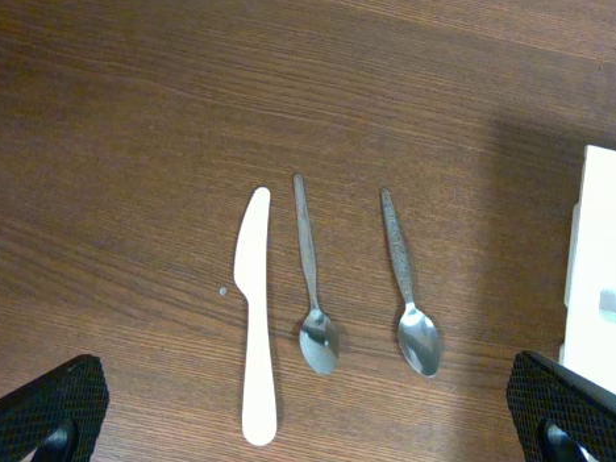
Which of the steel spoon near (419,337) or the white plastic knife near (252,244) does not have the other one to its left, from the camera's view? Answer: the white plastic knife
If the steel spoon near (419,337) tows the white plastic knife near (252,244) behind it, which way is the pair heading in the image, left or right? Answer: right
